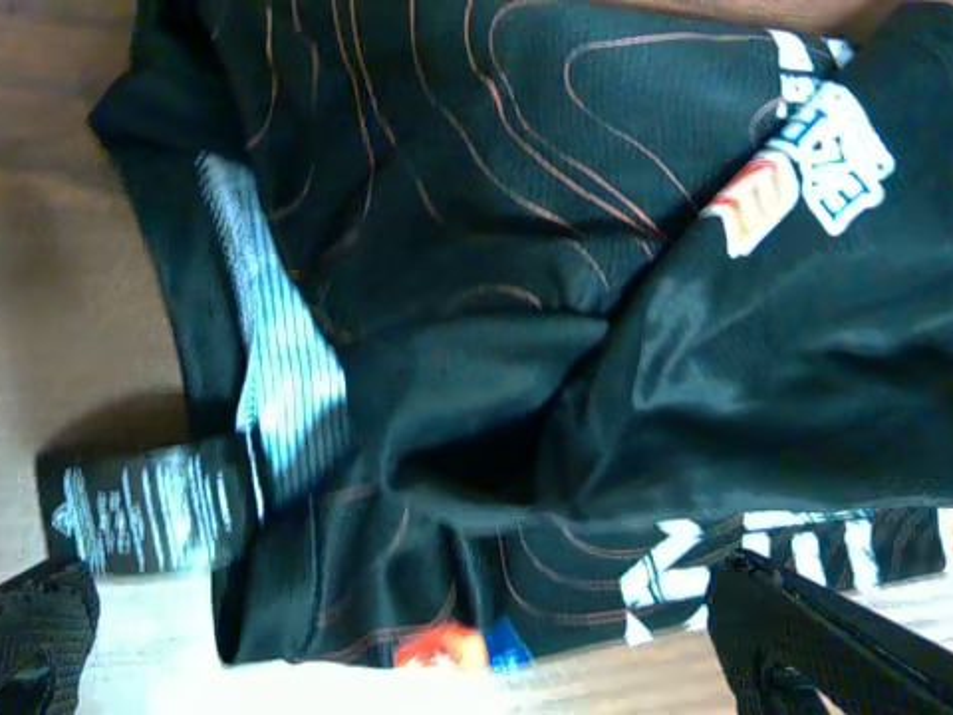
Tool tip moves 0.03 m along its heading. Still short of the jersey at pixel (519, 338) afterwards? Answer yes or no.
yes
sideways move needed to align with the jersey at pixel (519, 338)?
right: 27 mm
